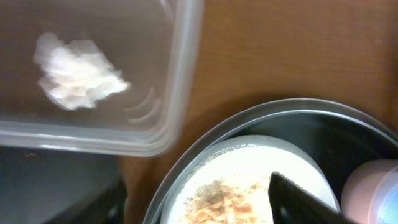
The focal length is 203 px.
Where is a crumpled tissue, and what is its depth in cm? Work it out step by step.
Position in the image: (77, 72)
Edges: (38, 37), (100, 100)
Size in the image = √((100 − 38)² + (100 − 37)²) = 88 px
True size ≈ 8.7 cm
Distance from the camera = focal length × true size / size in the image = 203 × 8.7 / 88 = 20.1 cm
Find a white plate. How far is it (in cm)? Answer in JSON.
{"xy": [261, 158], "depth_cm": 21.1}
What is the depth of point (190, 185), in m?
0.20
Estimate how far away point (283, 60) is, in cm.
23.9
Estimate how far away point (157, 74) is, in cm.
21.7
